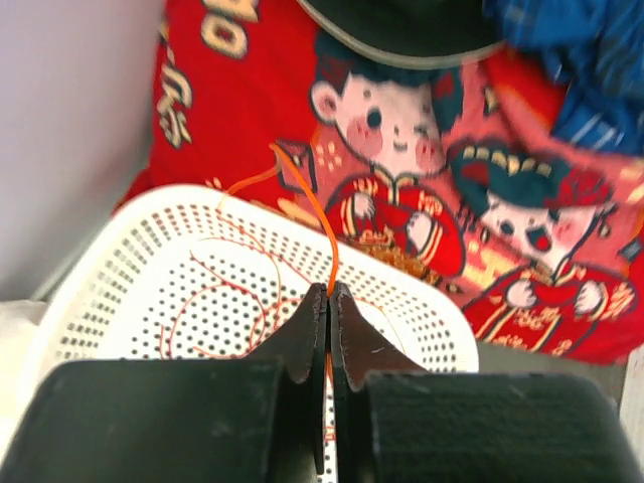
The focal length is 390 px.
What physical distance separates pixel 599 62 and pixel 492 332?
0.28 m

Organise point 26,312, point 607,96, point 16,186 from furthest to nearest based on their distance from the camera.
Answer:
1. point 26,312
2. point 16,186
3. point 607,96

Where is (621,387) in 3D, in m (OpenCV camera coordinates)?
(0.351, 0.174, 0.464)

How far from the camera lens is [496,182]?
1.037ft

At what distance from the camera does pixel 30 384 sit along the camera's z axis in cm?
28.8

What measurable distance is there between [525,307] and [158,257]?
360mm

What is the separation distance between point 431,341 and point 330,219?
0.16 meters

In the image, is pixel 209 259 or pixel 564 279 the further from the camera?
pixel 209 259

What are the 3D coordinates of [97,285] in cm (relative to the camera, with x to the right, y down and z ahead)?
(-20.0, 3.8, 33.9)

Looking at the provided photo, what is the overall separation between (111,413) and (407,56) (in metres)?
0.30

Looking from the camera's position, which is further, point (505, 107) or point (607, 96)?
point (505, 107)

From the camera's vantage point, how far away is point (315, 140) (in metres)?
0.33

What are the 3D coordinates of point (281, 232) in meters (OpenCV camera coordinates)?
(-0.044, -0.009, 0.377)

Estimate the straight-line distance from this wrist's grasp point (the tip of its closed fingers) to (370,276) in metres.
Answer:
0.24

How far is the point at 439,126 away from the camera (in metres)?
0.31

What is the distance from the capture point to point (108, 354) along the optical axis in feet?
1.23

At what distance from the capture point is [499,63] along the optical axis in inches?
11.95

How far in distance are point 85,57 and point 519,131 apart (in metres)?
0.35

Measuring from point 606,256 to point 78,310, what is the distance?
45.0 centimetres

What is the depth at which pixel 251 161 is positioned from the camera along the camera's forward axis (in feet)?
1.16

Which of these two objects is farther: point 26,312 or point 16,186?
point 26,312

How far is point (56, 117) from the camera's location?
31.8 centimetres

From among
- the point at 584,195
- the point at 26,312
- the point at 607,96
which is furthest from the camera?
the point at 26,312

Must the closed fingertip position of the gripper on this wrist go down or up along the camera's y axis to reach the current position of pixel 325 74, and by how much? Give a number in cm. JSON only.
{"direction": "up", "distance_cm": 15.0}

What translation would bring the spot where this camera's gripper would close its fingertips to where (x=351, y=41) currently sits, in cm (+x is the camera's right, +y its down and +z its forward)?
(1.7, -16.2, 13.0)

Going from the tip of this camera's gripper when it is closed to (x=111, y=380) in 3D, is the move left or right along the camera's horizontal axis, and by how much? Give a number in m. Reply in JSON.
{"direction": "left", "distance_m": 0.019}

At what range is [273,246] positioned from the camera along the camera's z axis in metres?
0.40
